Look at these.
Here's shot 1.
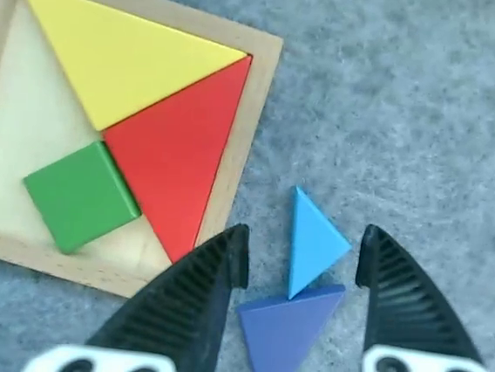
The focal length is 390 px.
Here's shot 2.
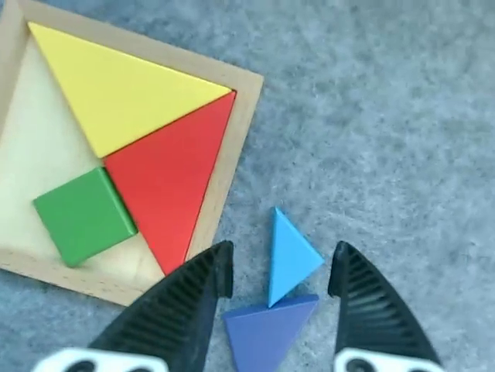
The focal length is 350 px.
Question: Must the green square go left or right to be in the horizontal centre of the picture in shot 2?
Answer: right

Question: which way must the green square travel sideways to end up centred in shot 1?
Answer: right

